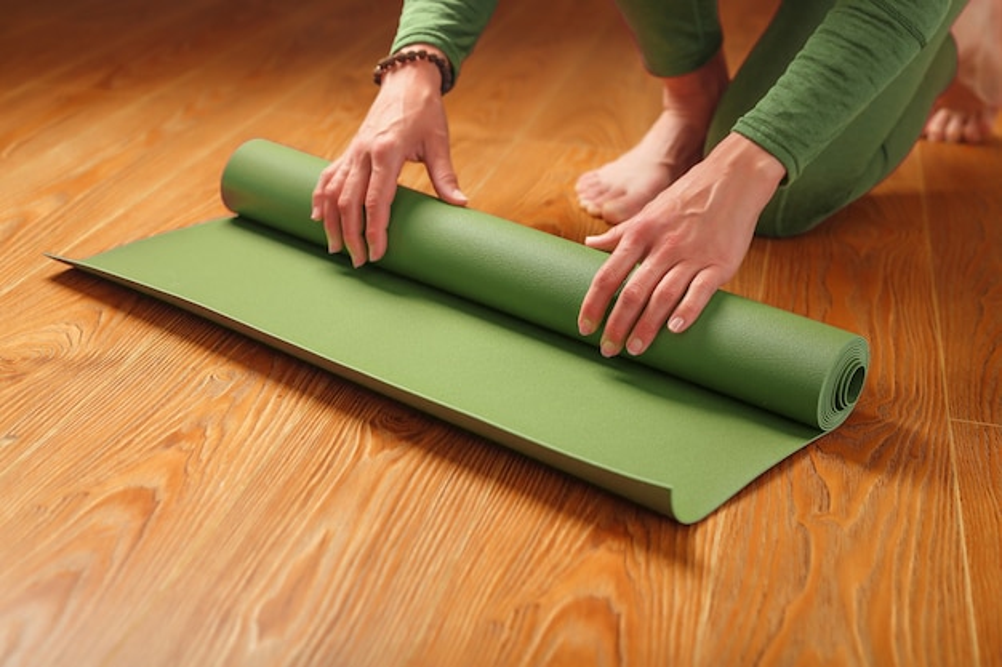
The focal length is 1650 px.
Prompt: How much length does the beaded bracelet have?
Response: 0.07 metres.

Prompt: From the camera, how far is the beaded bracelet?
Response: 1.51 metres.

